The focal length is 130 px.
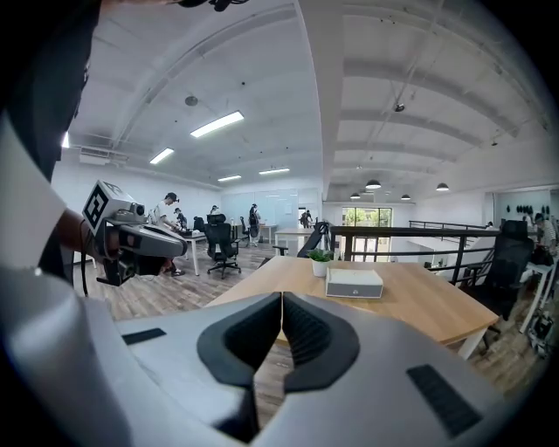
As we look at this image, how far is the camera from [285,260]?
1.039m

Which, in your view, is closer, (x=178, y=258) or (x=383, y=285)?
(x=383, y=285)

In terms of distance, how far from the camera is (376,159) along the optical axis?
13.549 feet

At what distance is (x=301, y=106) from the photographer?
2447 mm

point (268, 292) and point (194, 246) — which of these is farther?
point (194, 246)

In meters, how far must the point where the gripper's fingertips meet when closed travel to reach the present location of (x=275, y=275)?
0.706

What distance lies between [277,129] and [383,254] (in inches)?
158.00

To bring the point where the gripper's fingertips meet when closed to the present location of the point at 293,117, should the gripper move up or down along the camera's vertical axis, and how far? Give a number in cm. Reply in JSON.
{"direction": "up", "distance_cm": 291.0}

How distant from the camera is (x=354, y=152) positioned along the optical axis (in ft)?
13.131

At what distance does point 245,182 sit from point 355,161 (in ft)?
15.807

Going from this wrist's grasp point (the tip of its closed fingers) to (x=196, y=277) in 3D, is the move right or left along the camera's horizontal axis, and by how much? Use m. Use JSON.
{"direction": "left", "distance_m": 1.619}

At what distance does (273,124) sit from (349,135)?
234.6 cm

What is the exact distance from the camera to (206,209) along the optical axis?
5.733 metres

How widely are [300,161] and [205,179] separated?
4393 millimetres

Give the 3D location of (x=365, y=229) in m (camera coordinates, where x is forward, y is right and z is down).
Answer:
(1.053, 0.751, 0.017)

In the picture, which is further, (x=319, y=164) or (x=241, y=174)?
(x=241, y=174)

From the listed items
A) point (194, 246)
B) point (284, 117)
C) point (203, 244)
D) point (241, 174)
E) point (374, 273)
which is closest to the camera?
point (374, 273)

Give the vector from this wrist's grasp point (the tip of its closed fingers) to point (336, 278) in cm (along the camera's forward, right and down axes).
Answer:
(45.5, 26.6, 18.1)

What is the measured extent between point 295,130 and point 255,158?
7.235 feet

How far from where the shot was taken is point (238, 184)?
19.449 ft

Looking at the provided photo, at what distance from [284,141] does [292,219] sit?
2.915m

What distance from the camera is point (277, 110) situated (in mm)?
2592

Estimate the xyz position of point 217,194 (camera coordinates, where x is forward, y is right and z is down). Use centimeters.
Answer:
(620.7, -315.5, -166.8)

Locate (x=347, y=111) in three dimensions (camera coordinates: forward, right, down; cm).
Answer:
(237.7, 160.5, -279.8)

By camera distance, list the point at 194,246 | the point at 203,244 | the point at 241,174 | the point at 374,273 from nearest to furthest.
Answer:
the point at 374,273, the point at 194,246, the point at 203,244, the point at 241,174

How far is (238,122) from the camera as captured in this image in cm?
294.0

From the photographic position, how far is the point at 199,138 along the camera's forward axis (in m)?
3.321
